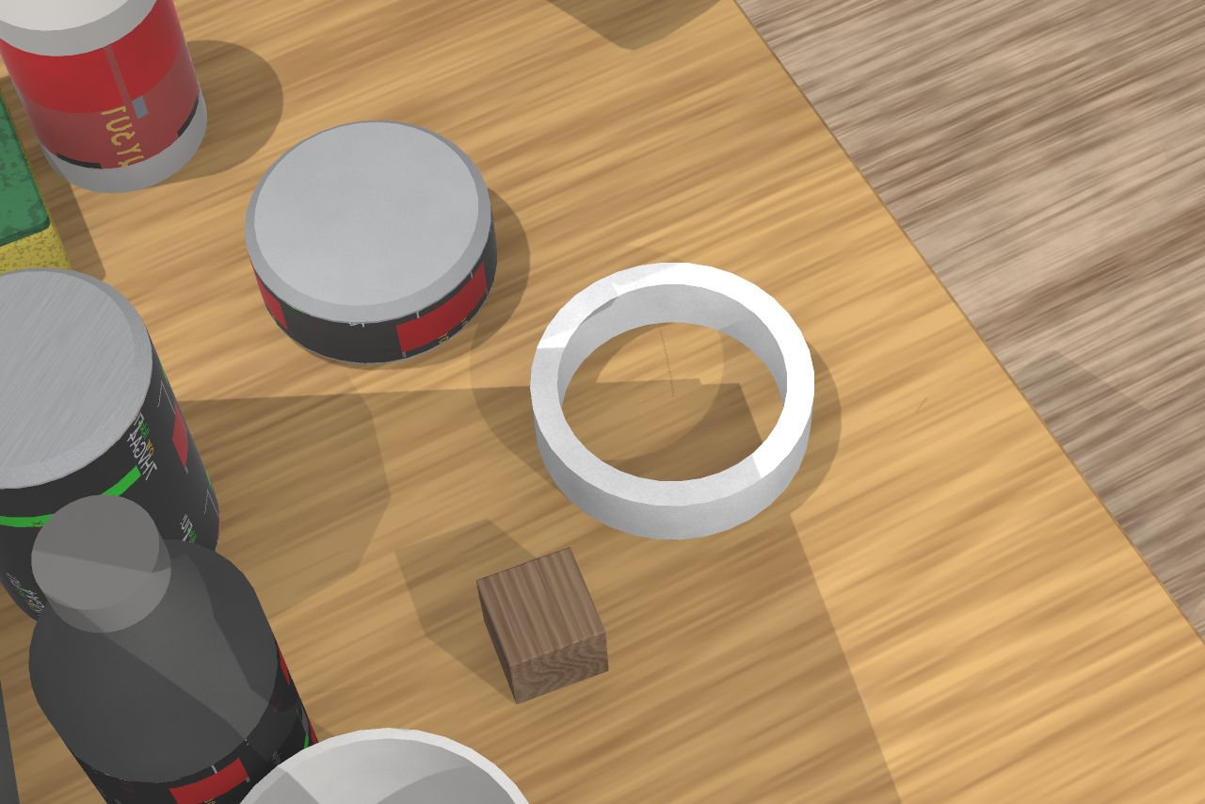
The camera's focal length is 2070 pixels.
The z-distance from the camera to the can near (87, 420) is 58.2 cm.
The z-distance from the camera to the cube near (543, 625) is 63.1 cm.
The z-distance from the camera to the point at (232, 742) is 53.1 cm.
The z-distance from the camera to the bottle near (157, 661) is 50.1 cm.
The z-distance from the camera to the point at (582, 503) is 68.1 cm.
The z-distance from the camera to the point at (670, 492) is 66.1 cm.
